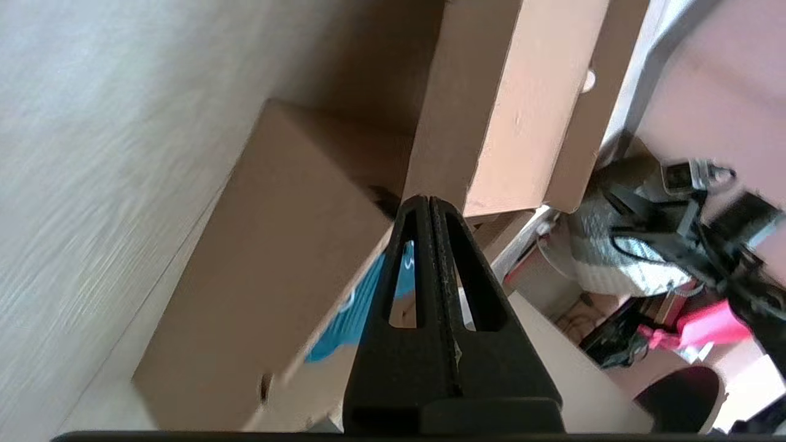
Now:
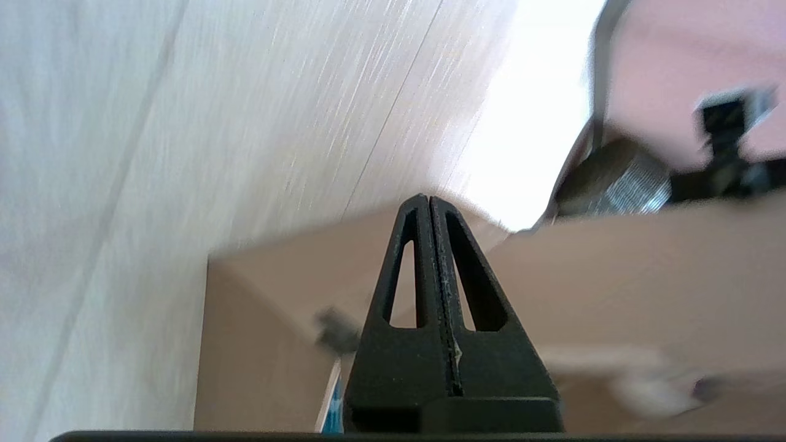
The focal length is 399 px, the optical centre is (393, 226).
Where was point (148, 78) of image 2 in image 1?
[315, 33]
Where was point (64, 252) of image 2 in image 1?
[219, 152]
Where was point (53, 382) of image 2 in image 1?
[177, 247]
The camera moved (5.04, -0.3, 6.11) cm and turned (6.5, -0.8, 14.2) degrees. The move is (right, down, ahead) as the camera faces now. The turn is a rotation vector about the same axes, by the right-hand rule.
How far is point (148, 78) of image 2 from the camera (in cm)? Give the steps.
Match in image 1: (315, 33)
Lens distortion: small
Corrected for the turn = (315, 33) rotated by (-6.5, 0.8, -14.2) degrees = (287, 109)
Disparity in x = 287 − 148 = 139 px
Pixels from centre = 287 − 393 = -106 px
Depth = (focal length × move right − pixels from centre × move ahead) / disparity = (399 × 5.04 − (-106) × 6.11) / 139 = (2010.96 − (-647.66)) / 139 = 2658.62 / 139 = 19.1 cm
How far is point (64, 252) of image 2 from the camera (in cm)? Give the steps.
Match in image 1: (219, 152)
Lens distortion: small
Corrected for the turn = (219, 152) rotated by (-6.5, 0.8, -14.2) degrees = (220, 241)
Disparity in x = 220 − 64 = 156 px
Pixels from centre = 220 − 393 = -173 px
Depth = (focal length × move right − pixels from centre × move ahead) / disparity = (399 × 5.04 − (-173) × 6.11) / 156 = (2010.96 − (-1057.03)) / 156 = 3067.99 / 156 = 19.7 cm
